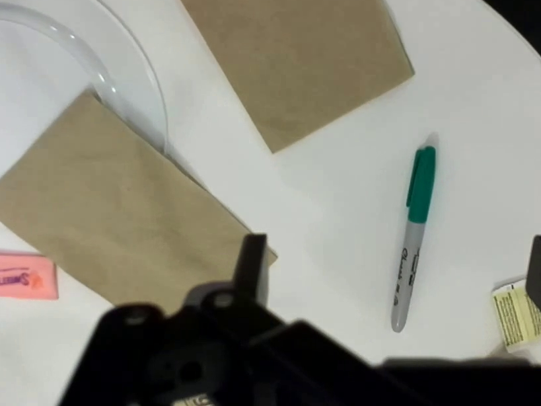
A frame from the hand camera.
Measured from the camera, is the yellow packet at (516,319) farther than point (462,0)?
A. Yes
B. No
A. Yes
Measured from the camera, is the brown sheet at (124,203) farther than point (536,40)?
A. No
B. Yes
A. No
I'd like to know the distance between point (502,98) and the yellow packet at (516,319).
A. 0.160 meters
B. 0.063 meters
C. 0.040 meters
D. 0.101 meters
A. 0.160 meters
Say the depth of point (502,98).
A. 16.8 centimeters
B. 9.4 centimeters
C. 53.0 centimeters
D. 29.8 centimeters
D. 29.8 centimeters
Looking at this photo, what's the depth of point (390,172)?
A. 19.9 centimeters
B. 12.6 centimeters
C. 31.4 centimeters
C. 31.4 centimeters
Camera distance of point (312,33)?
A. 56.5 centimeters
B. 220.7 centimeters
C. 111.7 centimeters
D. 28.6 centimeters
D. 28.6 centimeters
